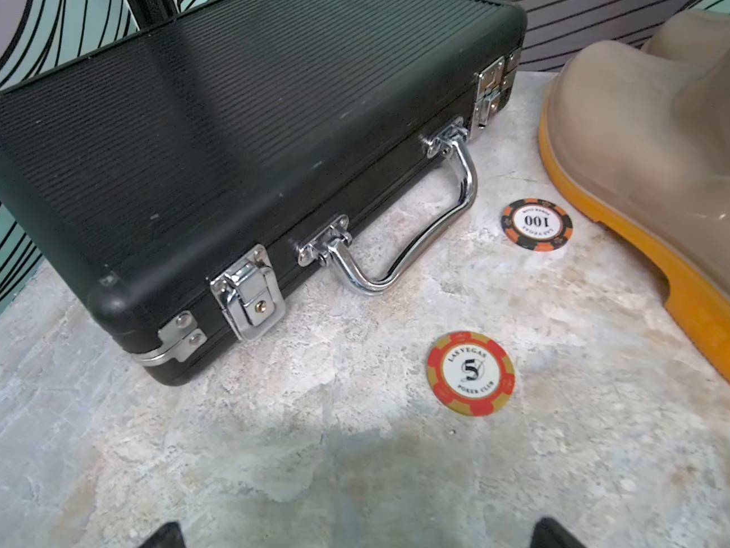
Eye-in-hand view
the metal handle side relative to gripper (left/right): left
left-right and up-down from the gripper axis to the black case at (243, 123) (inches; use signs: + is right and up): [-2.3, +3.3]
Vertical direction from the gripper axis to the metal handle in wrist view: up
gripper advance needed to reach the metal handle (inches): 4.8
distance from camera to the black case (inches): 7.6
